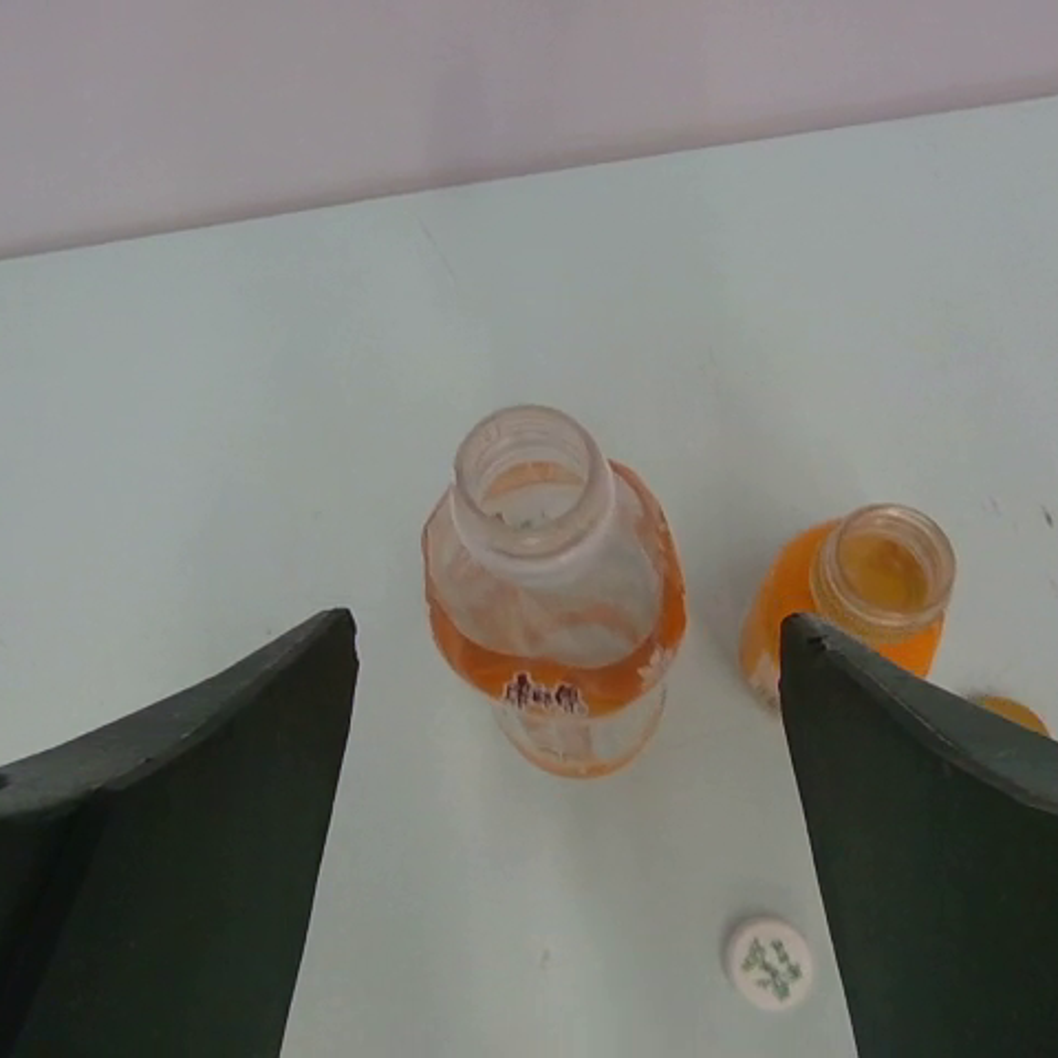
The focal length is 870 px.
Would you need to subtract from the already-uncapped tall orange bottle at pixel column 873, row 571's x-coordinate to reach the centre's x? yes
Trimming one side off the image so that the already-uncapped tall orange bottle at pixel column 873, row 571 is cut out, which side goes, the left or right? right
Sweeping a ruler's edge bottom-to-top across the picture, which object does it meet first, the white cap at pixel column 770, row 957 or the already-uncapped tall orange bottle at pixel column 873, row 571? the white cap
